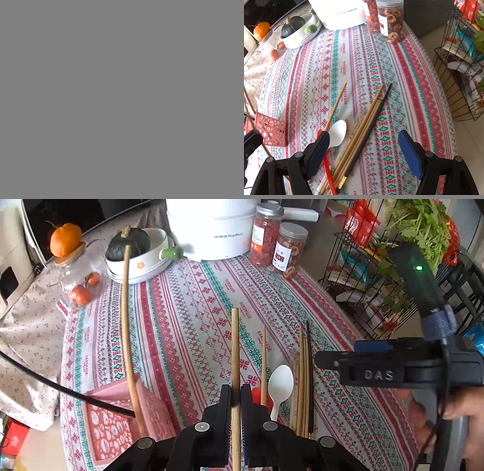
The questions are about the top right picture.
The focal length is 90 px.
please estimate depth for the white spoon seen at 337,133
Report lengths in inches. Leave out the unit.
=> 7.5
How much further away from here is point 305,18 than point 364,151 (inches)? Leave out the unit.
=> 4.0
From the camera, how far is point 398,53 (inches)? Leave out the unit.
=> 9.4
